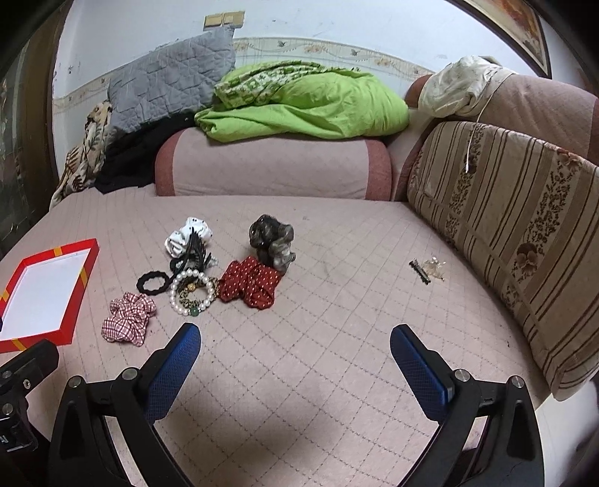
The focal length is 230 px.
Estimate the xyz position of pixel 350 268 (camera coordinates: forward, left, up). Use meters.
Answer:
(0.391, -0.096, -0.016)

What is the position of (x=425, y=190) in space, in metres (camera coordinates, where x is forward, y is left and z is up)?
(0.582, -0.386, 0.201)

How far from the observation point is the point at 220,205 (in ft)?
1.86

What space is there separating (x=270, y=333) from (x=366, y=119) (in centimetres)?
67.6

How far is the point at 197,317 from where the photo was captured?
0.28 m

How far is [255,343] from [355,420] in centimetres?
14.4

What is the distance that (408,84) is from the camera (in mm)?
711

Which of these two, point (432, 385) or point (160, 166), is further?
point (160, 166)

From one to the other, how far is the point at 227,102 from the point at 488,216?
0.78 meters

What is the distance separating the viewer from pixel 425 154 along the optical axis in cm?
58.2

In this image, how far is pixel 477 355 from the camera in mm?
232

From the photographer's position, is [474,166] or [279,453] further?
[474,166]

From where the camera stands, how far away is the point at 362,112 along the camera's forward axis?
59.0 centimetres

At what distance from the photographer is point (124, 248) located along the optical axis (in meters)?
0.38

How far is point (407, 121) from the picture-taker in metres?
0.63

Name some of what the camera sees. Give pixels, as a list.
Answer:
- striped cushion [524,232]
- clear ornament [429,268]

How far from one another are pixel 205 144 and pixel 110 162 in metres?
0.43

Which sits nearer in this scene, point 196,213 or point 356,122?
point 196,213
